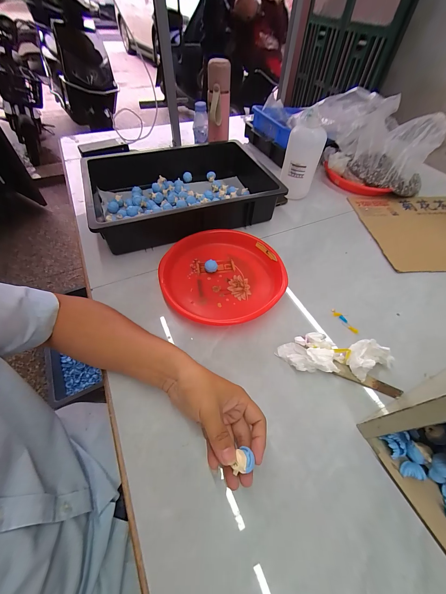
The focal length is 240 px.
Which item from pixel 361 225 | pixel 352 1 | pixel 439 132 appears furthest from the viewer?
pixel 352 1

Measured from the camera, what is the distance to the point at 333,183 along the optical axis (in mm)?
745

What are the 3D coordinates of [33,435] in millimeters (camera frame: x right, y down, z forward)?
(-246, 180, 308)

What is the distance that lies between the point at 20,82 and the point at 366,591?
2890 millimetres

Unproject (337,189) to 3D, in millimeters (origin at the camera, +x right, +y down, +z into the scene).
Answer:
(356, -334, 735)

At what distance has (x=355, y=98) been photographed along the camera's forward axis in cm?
79.1

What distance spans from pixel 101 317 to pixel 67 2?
2.700 meters

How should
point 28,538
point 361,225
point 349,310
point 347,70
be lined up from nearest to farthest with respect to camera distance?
point 28,538
point 349,310
point 361,225
point 347,70

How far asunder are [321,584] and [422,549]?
123mm

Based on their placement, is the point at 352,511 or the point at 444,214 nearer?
the point at 352,511

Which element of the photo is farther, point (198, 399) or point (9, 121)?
point (9, 121)

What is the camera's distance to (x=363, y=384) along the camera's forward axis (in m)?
0.380

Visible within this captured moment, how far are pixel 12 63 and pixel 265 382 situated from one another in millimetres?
2744

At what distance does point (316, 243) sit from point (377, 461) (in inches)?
17.67

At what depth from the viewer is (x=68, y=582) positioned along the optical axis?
0.289m

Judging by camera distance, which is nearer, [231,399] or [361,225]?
[231,399]

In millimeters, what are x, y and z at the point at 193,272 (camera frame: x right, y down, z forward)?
(-64, -53, 515)

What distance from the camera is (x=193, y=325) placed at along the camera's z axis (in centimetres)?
44.2

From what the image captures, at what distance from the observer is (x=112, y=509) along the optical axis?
0.382m

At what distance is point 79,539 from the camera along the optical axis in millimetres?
308

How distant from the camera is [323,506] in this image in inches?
11.52

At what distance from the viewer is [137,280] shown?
50.3cm

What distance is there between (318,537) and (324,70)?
2.819m
